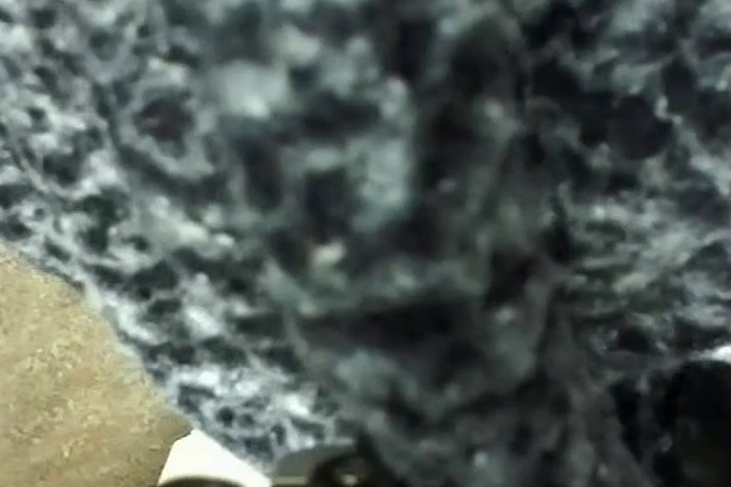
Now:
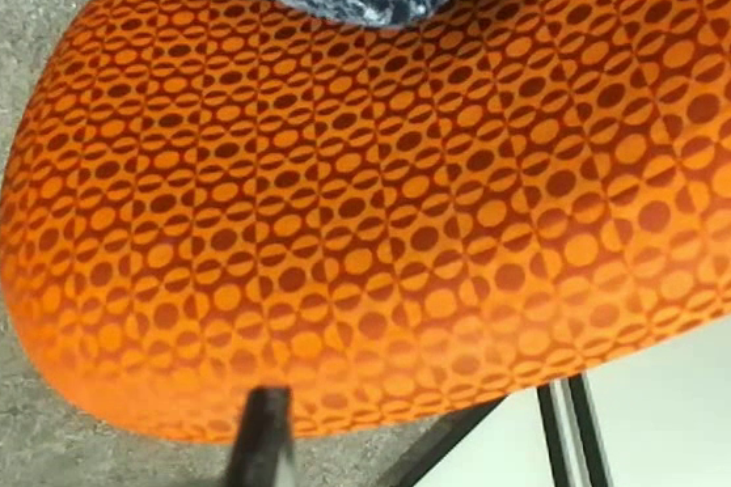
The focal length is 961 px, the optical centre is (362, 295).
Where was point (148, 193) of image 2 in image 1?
out of view
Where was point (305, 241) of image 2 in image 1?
out of view
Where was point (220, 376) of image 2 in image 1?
out of view
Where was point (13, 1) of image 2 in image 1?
out of view
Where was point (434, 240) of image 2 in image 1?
out of view
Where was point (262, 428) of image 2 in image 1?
on the gripper
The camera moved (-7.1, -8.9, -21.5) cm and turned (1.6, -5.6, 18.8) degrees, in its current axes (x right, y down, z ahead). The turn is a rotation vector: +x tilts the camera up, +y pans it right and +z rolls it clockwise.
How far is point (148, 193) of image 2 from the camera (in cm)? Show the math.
Match in image 1: out of view, so can't triangulate
Estimated depth ≈ 46.6 cm
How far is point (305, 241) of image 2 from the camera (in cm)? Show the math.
Match in image 1: out of view, so can't triangulate
Estimated depth ≈ 42.9 cm
